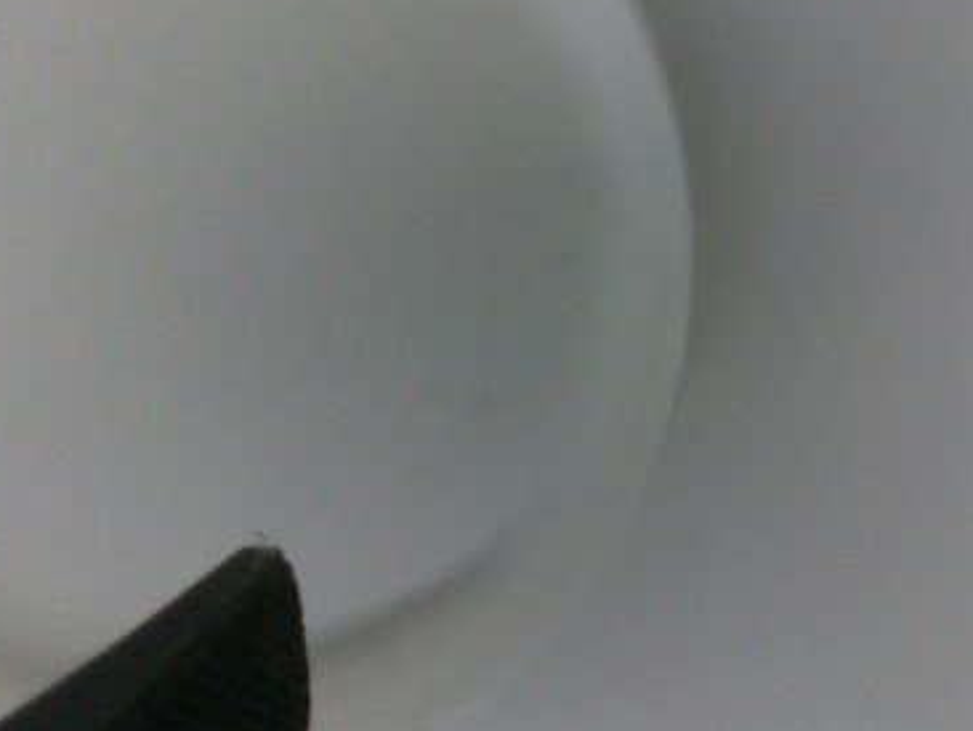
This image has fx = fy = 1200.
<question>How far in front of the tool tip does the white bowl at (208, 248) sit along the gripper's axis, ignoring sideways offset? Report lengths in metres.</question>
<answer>0.105</answer>
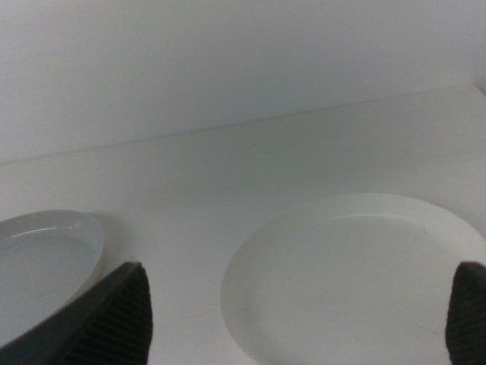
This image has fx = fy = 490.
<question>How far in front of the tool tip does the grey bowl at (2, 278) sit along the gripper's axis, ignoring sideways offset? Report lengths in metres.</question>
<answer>0.272</answer>
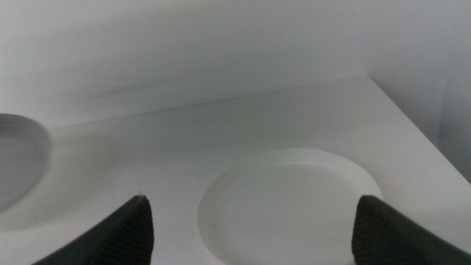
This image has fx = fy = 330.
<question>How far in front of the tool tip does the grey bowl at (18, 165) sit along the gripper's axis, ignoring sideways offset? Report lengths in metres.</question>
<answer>0.295</answer>
